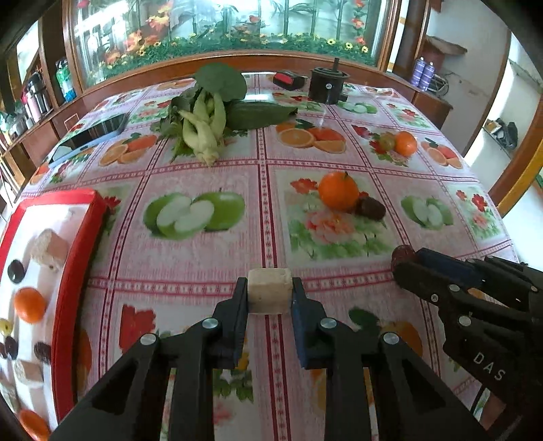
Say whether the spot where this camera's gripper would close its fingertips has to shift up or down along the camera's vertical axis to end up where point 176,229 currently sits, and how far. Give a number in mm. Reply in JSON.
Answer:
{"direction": "up", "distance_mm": 35}

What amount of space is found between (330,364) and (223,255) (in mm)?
101

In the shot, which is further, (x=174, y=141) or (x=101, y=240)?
(x=174, y=141)

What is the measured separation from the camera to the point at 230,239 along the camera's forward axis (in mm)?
148

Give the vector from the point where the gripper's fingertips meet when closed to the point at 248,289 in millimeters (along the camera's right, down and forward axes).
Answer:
(-11, -4, -24)

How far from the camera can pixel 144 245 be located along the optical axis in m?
0.141

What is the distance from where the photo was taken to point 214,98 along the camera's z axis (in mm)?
210

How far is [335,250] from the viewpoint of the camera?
0.149 metres

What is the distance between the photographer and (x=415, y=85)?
2.672 ft

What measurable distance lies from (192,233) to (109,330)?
0.099 metres

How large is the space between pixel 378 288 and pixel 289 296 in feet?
0.240

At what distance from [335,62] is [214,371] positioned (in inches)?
16.78

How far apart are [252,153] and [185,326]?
0.171 m

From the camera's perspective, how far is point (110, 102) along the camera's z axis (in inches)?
12.76

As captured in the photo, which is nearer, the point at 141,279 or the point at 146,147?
the point at 141,279

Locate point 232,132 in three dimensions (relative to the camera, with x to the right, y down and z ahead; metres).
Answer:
(-0.044, -0.116, 0.230)

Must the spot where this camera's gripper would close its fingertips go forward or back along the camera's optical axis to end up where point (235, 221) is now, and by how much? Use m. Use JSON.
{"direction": "forward", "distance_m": 0.027}

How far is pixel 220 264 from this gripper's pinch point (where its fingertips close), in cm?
3.5

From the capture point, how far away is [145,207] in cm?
16.2

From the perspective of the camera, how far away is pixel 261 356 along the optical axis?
0.107m

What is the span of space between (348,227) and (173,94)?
39.1cm

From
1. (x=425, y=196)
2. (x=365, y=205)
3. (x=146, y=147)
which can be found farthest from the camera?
(x=146, y=147)

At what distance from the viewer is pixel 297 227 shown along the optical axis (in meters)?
0.158

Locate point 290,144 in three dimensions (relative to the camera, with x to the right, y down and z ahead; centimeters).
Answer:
(2.4, -9.5, 22.0)

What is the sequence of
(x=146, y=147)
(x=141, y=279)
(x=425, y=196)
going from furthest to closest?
(x=146, y=147), (x=425, y=196), (x=141, y=279)

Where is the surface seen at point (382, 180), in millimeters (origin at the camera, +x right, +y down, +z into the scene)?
(124, -53, 202)
